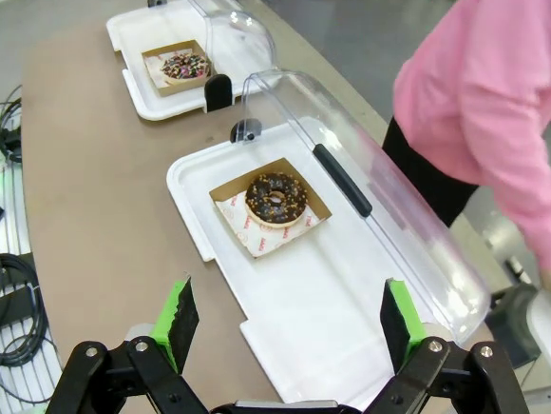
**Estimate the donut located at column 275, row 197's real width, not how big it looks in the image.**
3.6 inches

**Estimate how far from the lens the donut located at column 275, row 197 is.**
20.5 inches

